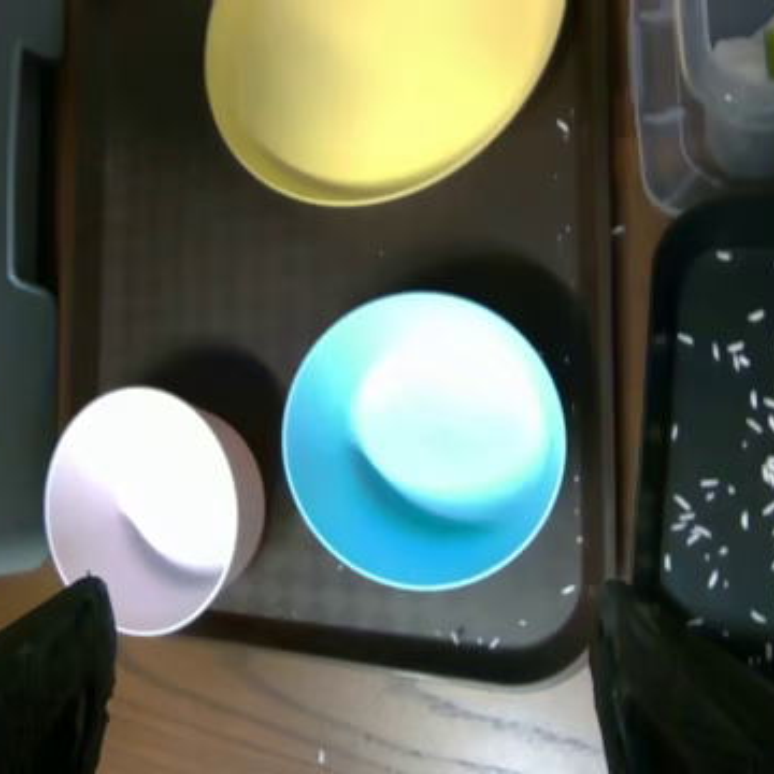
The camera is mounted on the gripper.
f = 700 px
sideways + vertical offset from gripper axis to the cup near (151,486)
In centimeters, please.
Left: 10.8 cm, down: 14.1 cm.
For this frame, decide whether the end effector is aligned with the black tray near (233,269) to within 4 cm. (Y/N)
N.
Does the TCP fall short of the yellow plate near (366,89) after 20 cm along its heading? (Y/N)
Y.
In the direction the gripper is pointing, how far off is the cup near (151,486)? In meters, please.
Around 0.255 m.
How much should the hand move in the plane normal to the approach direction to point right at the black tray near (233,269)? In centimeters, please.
Left: 6.2 cm, down: 3.0 cm.
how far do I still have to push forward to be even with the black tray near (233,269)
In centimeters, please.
Around 29.9 cm.
